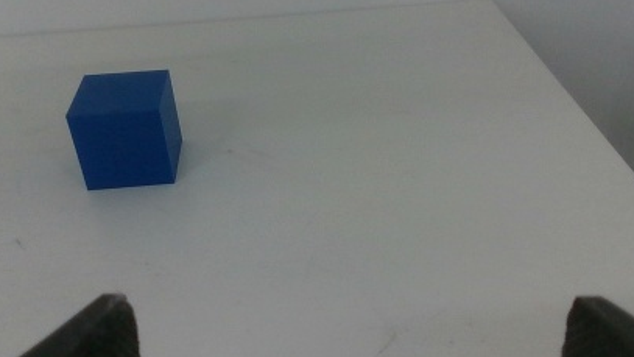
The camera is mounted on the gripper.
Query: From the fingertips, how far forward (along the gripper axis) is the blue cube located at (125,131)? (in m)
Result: ~0.271 meters.
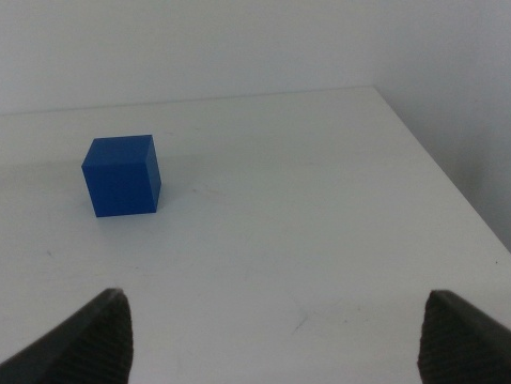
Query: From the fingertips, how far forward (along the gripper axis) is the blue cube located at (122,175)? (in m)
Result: ~0.271 meters.
